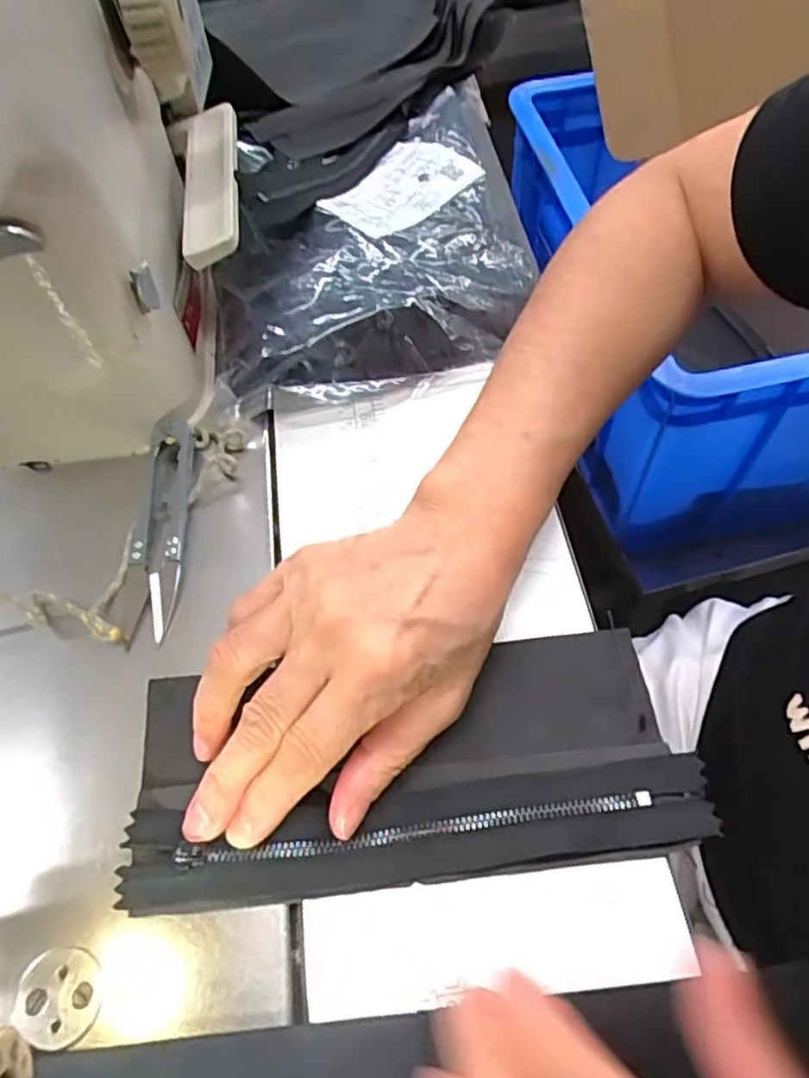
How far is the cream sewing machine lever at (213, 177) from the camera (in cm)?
31.3
